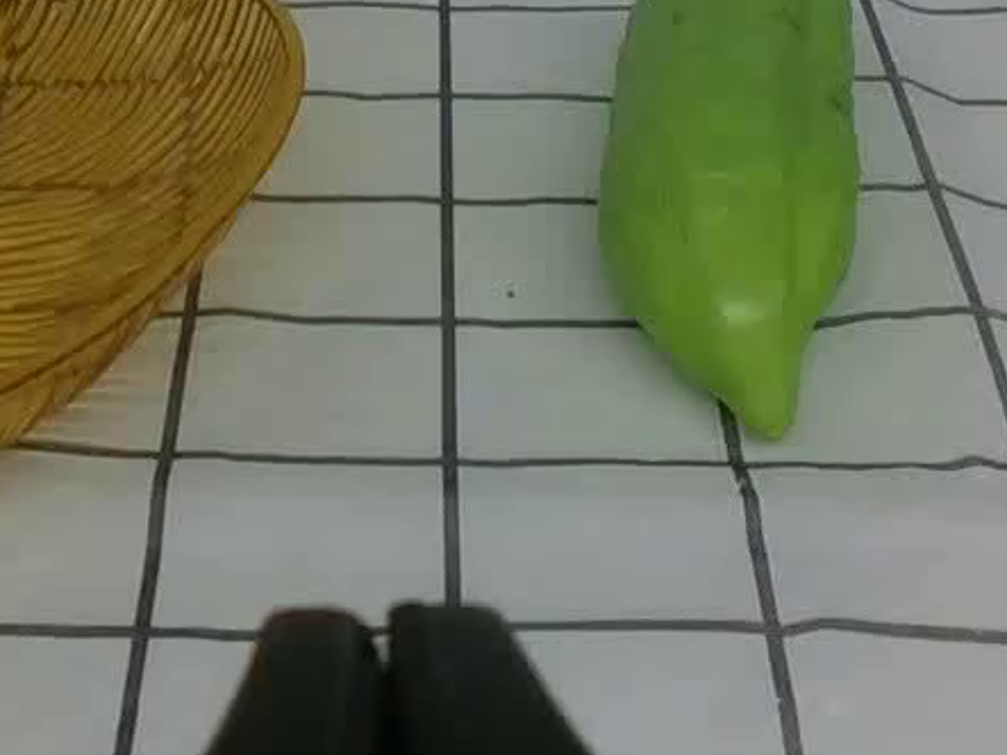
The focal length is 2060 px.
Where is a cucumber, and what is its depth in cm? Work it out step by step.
Position in the image: (733, 117)
Edge pixels: (600, 169), (856, 193)
Span in pixels = √((856 - 600)² + (193 - 169)²) = 257 px
Physical span ≈ 4.5 cm
Distance = focal length · physical span / span in pixels = 2060 · 4.5 / 257 = 36.1 cm
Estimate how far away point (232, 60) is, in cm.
40.3
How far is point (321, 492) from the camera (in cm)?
33.8
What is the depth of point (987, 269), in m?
0.38
